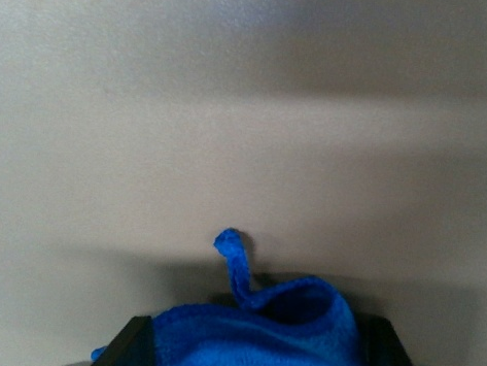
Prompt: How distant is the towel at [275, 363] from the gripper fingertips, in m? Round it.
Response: roughly 0.03m

